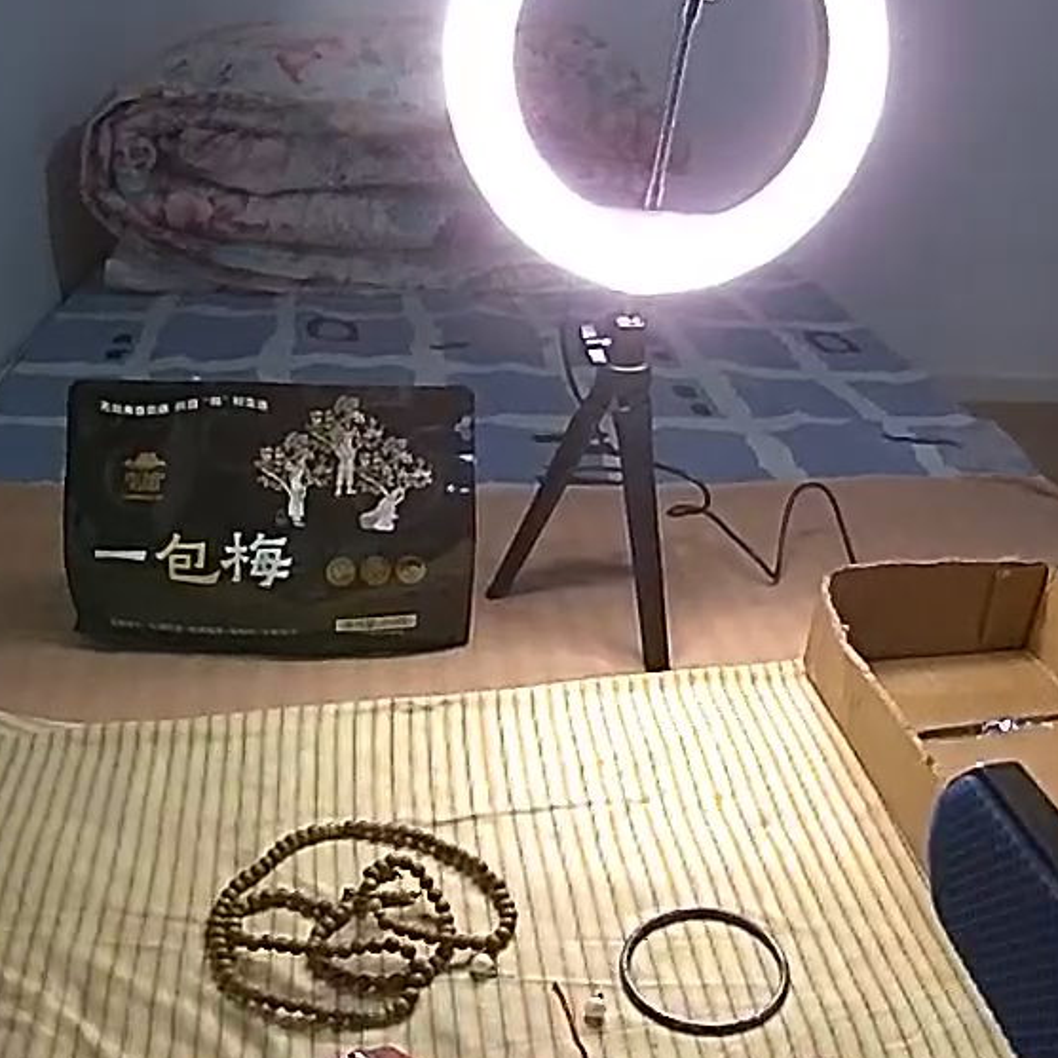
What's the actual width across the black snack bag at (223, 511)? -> roughly 153 millimetres
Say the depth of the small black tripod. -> roughly 657 millimetres
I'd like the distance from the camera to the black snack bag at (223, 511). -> roughly 654 millimetres
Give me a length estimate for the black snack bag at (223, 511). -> roughly 234 millimetres
